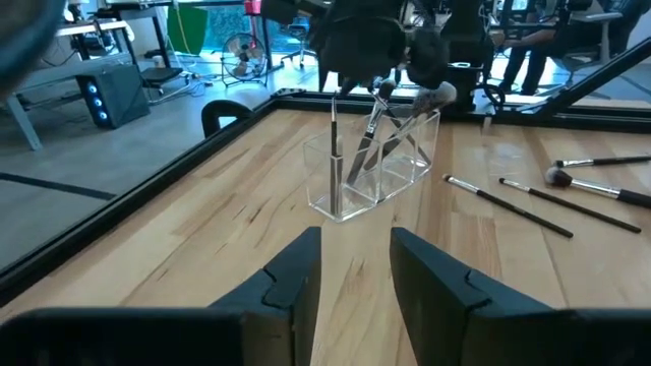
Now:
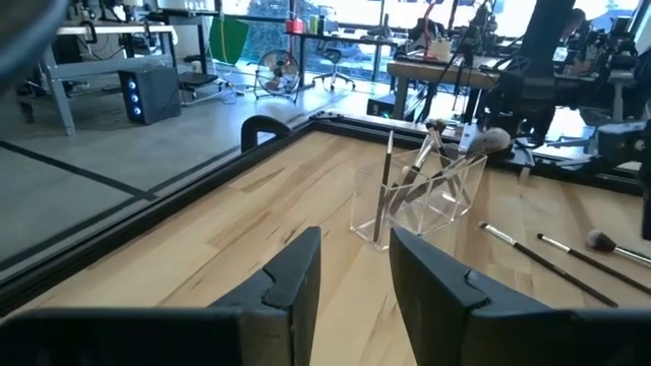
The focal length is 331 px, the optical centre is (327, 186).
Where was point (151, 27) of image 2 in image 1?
[102, 25]
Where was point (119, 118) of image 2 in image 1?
[85, 125]
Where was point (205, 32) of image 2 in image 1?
[162, 23]
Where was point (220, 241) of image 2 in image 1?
[186, 229]
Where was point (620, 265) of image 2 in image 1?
[577, 197]
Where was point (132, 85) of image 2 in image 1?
[93, 89]
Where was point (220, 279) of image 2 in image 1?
[187, 265]
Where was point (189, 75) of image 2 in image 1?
[152, 71]
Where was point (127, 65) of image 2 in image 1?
[84, 69]
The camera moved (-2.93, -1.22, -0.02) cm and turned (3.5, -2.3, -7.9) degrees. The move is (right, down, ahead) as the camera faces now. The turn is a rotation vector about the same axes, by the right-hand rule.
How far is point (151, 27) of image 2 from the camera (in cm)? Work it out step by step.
In image 1: (102, 25)
Lens distortion: small
Without the rotation = (102, 25) rotated by (-3.5, 2.3, 7.9) degrees = (148, 26)
Shift in x = 148 - 151 = -3 px, too small to triangulate
Estimated depth: about 329.8 cm
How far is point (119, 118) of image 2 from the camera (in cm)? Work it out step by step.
In image 1: (85, 125)
Lens distortion: small
Without the rotation = (85, 125) rotated by (-3.5, 2.3, 7.9) degrees = (116, 117)
Shift in x = 116 - 119 = -3 px, too small to triangulate
Estimated depth: about 328.4 cm
